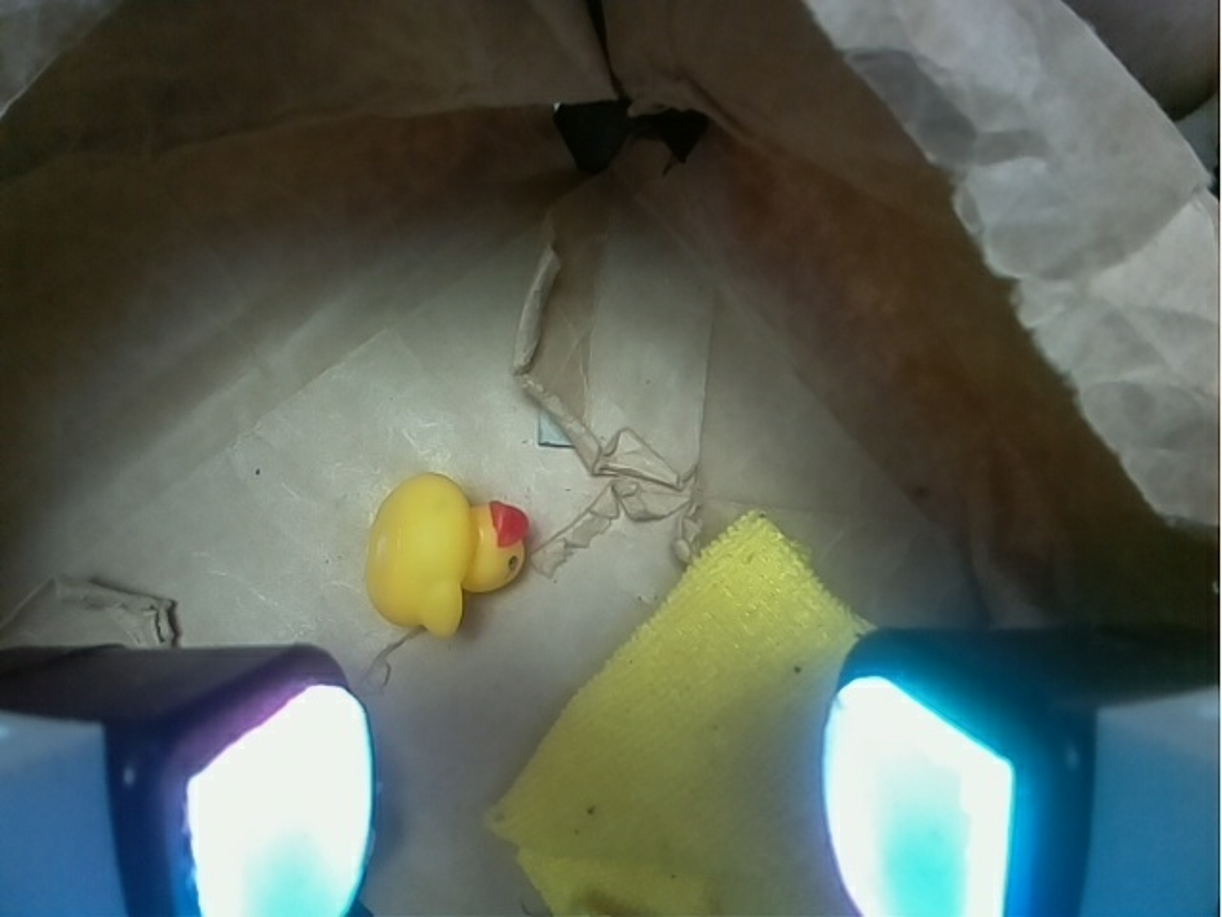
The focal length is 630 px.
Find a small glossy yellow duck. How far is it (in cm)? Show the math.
Pixel: (440, 545)
Edge pixels: (372, 529), (500, 585)
Apparent span = √((500 − 372)² + (585 − 529)²) = 140 px
Real span ≈ 2.9 cm
Depth = focal length × real span ÷ apparent span = 630 × 2.9 ÷ 140 = 13.1 cm
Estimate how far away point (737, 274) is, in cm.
15.0
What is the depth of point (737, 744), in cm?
11.2
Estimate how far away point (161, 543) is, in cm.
14.1
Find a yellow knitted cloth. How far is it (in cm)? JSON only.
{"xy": [669, 797], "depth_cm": 11.2}
